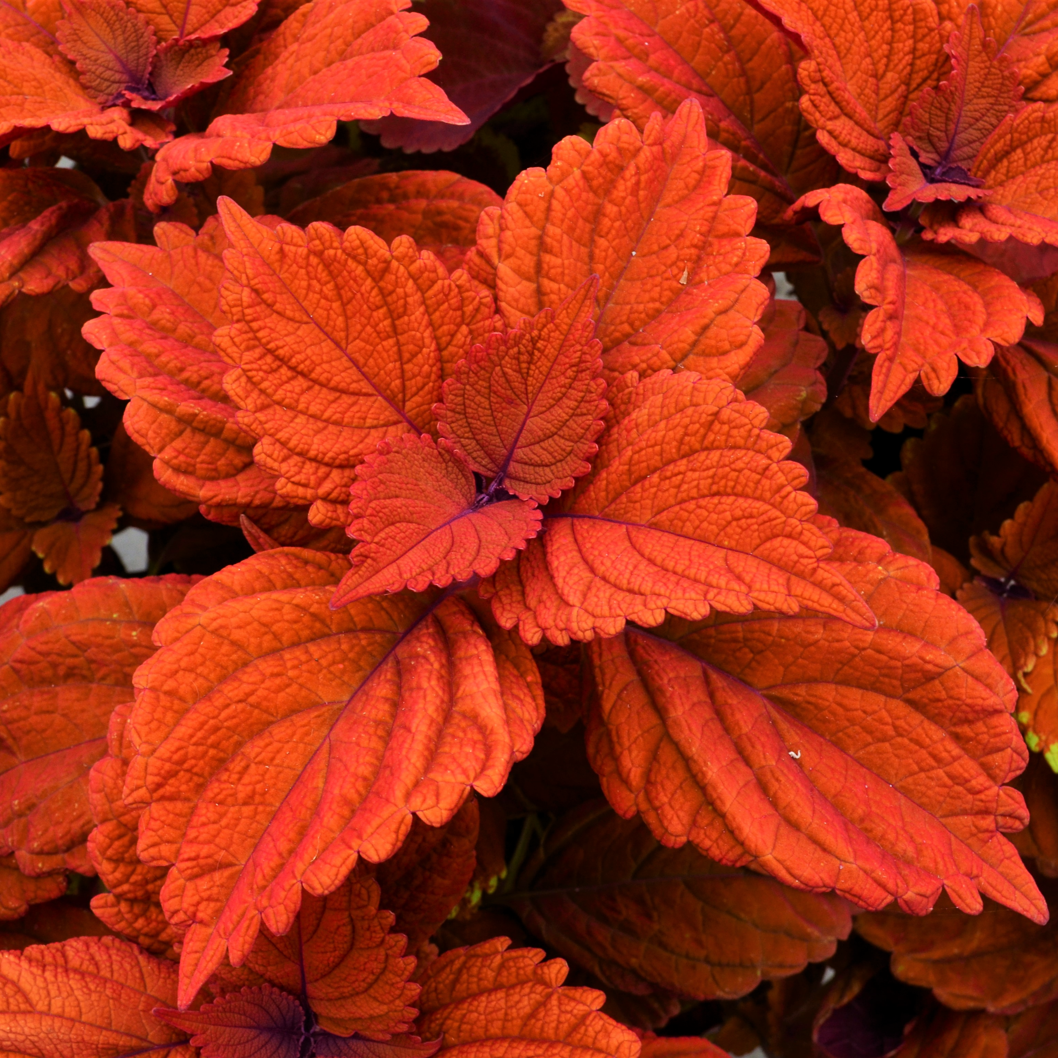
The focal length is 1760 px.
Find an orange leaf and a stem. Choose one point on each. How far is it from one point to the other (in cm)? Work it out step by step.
Orange leaf: at (804, 756), depth ≈ 28.5 cm
Stem: at (521, 851), depth ≈ 40.8 cm
Difference across the image ≈ 6.0 cm
Depth difference = 40.8 − 28.5 = 12.3 cm
Distance = √(difference across the image² + depth difference²) = √(6.0² + 12.3²) = 13.7 cm
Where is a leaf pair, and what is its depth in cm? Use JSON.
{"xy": [491, 439], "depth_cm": 28.4}
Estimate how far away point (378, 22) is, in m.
0.306
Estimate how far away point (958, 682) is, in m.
0.284
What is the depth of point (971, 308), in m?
0.303
